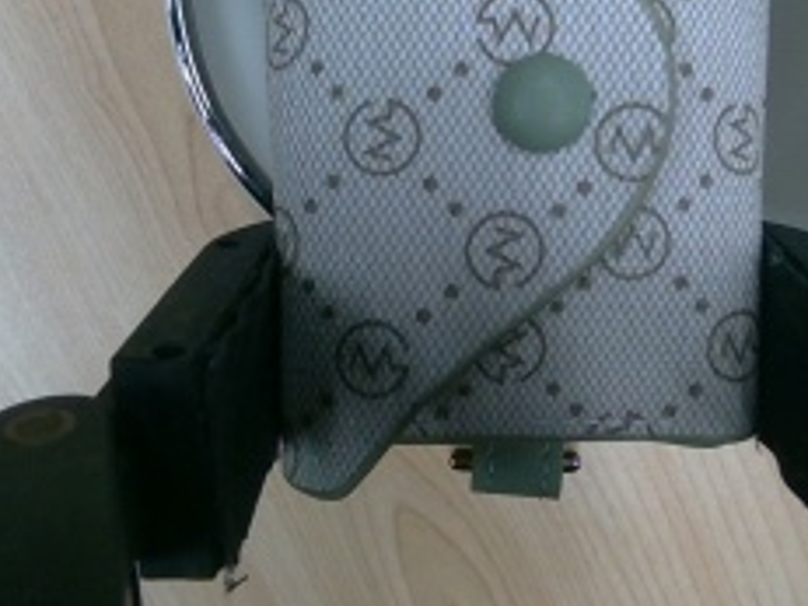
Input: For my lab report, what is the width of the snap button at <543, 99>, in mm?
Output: 11 millimeters
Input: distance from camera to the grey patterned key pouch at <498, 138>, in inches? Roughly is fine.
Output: 3 inches
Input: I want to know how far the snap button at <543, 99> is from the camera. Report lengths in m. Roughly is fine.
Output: 0.08 meters
